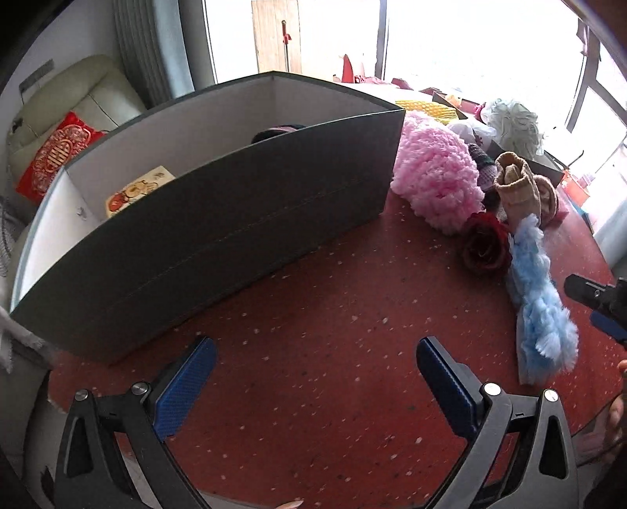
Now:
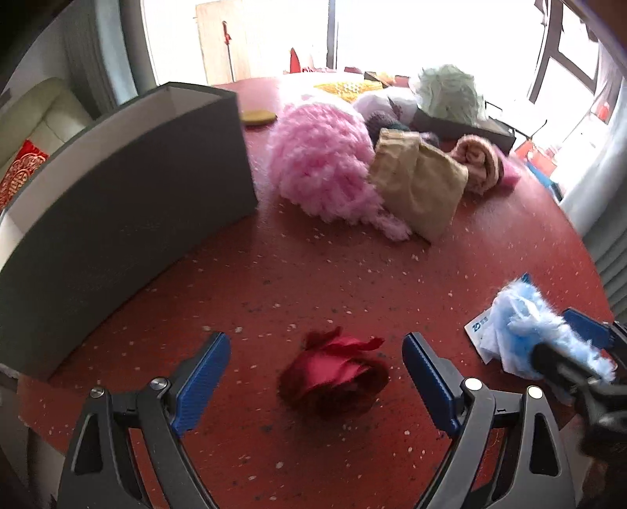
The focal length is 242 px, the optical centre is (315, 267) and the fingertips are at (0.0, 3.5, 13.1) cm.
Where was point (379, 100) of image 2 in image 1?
[468, 130]
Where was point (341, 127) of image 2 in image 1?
[464, 157]
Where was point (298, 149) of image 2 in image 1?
[437, 171]
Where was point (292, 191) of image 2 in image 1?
[427, 207]
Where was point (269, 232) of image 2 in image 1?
[399, 237]
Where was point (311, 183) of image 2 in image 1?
[446, 202]
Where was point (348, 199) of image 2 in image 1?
[466, 219]
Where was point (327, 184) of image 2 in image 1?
[457, 206]
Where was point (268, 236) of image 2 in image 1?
[398, 240]
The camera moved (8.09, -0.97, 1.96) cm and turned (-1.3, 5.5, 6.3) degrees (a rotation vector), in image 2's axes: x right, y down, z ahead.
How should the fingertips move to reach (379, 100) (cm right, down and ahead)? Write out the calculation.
Same point in image 1: (468, 130)
Lens distortion: too large to triangulate
Estimated depth ≈ 22.5 cm
Right of the camera ≈ 7.5 cm
Down from the camera ≈ -19.5 cm
From the fingertips = (right, down, depth) − fingertips = (7.5, -19.5, 22.5) − (0.0, 3.5, 13.1) = (7.5, -23.0, 9.4) cm
Between the fingers? no
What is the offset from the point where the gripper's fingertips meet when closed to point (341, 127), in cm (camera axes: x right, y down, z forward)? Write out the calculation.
Same point in image 1: (464, 157)
Lens distortion: too large to triangulate
Estimated depth ≈ 15.1 cm
Right of the camera ≈ 1.8 cm
Down from the camera ≈ -10.0 cm
From the fingertips = (right, down, depth) − fingertips = (1.8, -10.0, 15.1) − (0.0, 3.5, 13.1) = (1.8, -13.5, 2.0) cm
Between the fingers? no
